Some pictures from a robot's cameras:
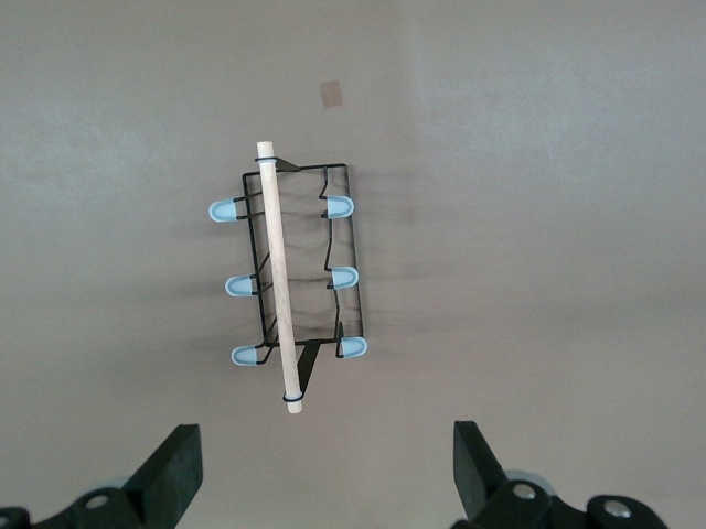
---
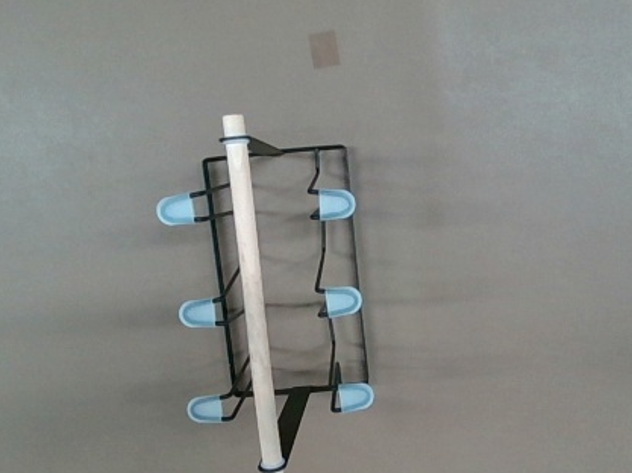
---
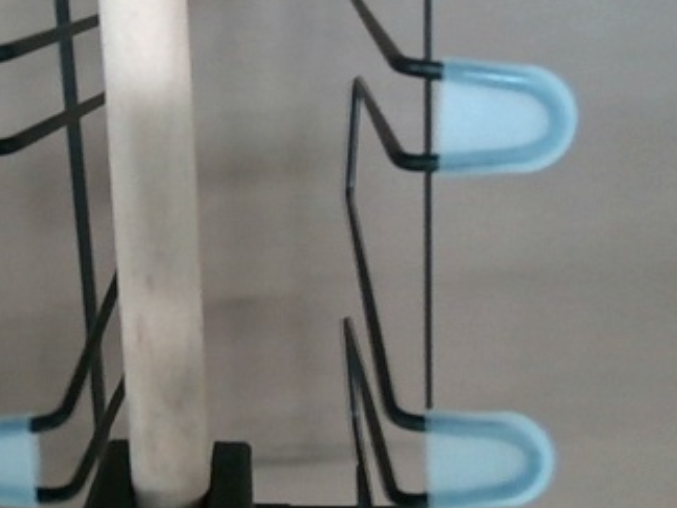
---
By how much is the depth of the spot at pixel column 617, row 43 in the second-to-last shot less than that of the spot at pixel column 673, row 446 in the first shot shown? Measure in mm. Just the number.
80
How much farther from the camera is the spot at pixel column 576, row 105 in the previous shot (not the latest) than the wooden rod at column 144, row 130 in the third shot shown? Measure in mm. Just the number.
405
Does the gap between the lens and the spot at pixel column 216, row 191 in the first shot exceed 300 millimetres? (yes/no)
Yes.
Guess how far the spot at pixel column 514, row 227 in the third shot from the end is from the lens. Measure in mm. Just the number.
545
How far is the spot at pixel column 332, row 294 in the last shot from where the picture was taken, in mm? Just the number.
401
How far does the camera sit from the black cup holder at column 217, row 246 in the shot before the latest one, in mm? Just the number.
561
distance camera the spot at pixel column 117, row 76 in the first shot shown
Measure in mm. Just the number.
520
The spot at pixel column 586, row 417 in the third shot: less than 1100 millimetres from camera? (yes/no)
Yes.
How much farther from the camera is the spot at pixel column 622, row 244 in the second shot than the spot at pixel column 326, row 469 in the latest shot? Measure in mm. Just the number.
103
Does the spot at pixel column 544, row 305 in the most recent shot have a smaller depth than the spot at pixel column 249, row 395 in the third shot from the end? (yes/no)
Yes.
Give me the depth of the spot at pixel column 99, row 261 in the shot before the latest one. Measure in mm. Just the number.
574
